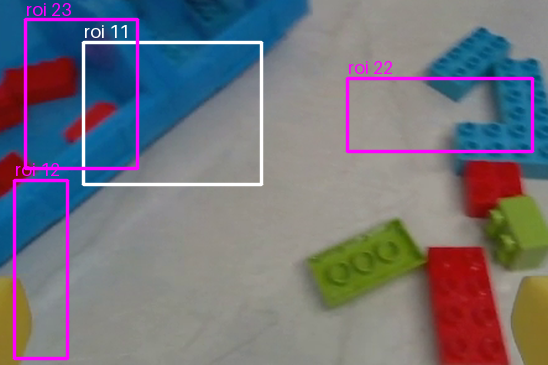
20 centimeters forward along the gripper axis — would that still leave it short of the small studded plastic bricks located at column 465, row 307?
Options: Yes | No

No

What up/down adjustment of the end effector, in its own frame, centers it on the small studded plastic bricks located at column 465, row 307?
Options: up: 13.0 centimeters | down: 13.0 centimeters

down: 13.0 centimeters

